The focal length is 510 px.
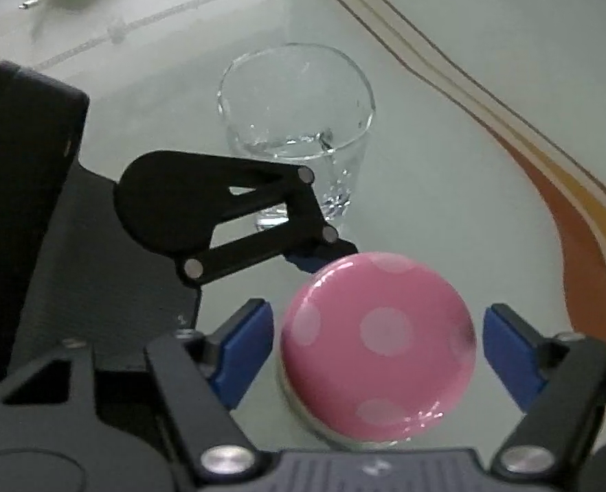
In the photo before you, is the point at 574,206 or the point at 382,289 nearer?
the point at 382,289

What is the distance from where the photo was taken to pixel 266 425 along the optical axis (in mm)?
284

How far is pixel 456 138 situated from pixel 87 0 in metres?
0.40

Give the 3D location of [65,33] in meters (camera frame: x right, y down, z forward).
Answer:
(-0.241, -0.198, 0.424)

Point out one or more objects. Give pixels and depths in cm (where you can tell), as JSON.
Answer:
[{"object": "cap", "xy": [378, 341], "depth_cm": 14.9}, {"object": "clear drinking glass", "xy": [299, 132]}]

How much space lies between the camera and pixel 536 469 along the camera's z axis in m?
0.05

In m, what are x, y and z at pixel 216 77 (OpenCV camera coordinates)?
(-0.076, -0.139, 0.401)

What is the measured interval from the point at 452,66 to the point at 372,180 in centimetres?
15.3

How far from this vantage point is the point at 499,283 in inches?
12.83

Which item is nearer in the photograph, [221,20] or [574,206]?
[574,206]

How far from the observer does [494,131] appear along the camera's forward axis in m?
0.39

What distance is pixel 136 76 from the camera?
400mm

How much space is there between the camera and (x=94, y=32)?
16.72 inches

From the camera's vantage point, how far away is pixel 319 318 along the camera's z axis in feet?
0.49

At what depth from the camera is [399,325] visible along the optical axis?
0.487 feet

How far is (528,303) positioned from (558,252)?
5.1 cm

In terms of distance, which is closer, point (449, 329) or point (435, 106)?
point (449, 329)

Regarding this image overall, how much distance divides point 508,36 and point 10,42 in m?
0.51
